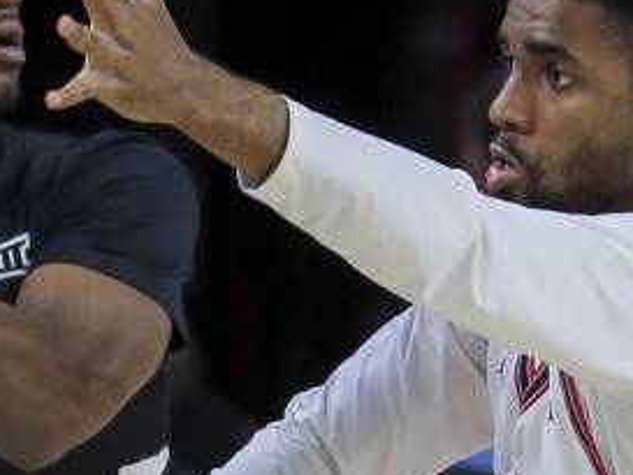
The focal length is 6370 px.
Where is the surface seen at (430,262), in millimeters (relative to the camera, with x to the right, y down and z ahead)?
(129, 29, 7216)

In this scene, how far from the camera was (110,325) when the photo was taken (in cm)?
787

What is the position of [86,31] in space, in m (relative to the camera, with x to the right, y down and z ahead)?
(-0.26, -0.23, 7.08)

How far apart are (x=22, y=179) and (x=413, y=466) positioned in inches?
37.6

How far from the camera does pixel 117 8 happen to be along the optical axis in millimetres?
7124

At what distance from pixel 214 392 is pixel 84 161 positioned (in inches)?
436

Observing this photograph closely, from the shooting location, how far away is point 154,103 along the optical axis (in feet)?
23.2

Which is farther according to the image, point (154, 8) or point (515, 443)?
point (515, 443)

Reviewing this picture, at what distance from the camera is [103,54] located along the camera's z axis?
708 cm

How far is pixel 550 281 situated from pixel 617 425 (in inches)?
24.4

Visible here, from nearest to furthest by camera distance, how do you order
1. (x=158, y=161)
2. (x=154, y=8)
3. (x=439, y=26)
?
(x=154, y=8), (x=158, y=161), (x=439, y=26)

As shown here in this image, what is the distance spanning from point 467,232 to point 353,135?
175 mm

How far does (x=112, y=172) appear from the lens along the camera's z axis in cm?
840

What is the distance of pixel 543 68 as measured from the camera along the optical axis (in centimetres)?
843

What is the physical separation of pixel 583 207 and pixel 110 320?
0.78 metres

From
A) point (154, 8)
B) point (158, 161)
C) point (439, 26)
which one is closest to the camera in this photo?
point (154, 8)

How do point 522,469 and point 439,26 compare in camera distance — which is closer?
point 522,469

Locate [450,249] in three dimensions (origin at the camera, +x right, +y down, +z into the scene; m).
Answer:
(0.15, 0.01, 7.22)

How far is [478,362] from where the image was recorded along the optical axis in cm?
906

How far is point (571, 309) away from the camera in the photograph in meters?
7.37

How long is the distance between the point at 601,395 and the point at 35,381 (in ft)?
2.63

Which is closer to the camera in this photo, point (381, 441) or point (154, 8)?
point (154, 8)

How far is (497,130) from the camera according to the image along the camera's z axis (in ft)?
28.2
